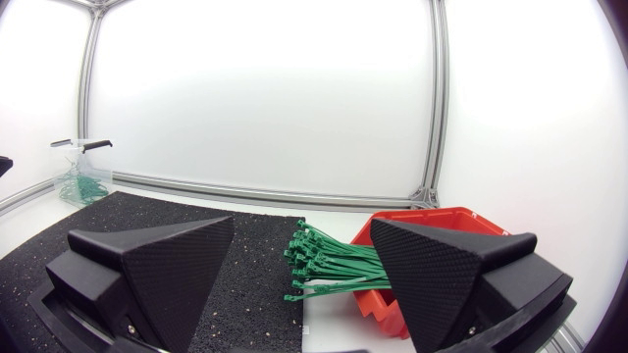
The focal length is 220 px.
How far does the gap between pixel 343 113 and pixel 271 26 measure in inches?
13.05

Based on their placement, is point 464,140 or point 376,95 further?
point 376,95

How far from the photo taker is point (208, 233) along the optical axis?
7.5 cm

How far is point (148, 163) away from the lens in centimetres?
64.0

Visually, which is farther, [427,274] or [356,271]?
[356,271]

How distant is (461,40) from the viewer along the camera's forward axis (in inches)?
16.70

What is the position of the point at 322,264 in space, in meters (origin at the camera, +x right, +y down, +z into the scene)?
(0.020, 0.113, 0.238)

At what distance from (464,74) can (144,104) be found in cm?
97.9

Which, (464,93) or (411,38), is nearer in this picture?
(464,93)

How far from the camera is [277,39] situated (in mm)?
559

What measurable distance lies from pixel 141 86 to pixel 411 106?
883 millimetres

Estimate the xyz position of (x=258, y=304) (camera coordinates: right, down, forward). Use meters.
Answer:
(-0.060, 0.182, 0.247)

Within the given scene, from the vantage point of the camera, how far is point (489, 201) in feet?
1.180

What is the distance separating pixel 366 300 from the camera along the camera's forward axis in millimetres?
209

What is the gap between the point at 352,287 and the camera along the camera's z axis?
0.722 feet

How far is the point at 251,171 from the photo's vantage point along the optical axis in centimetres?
64.0

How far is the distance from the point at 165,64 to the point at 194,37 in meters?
0.132

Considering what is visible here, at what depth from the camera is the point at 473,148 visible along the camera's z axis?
42.7 centimetres

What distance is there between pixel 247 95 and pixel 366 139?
1.178ft

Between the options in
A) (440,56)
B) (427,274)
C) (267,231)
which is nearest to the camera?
(427,274)

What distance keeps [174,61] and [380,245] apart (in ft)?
2.474

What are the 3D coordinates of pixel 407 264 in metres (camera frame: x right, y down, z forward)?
(0.036, 0.035, 0.068)

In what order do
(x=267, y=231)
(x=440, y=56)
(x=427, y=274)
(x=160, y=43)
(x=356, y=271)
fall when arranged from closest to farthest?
(x=427, y=274) < (x=356, y=271) < (x=267, y=231) < (x=440, y=56) < (x=160, y=43)
